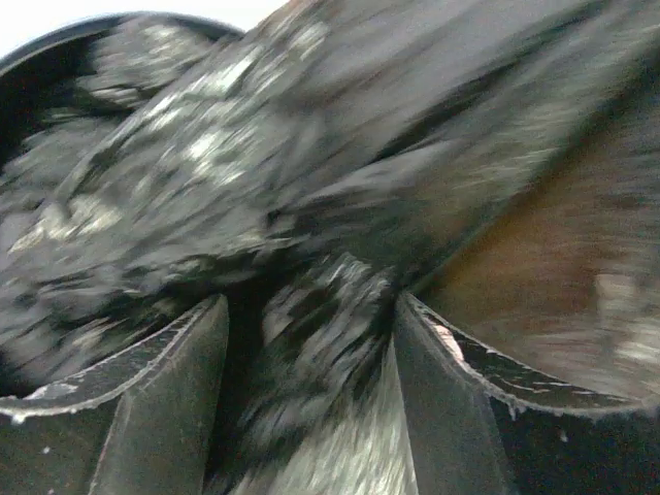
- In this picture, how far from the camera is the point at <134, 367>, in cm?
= 8.6
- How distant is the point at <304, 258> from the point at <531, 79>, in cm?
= 8.5
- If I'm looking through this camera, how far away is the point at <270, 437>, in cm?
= 13.5
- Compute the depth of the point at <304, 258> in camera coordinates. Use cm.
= 13.8
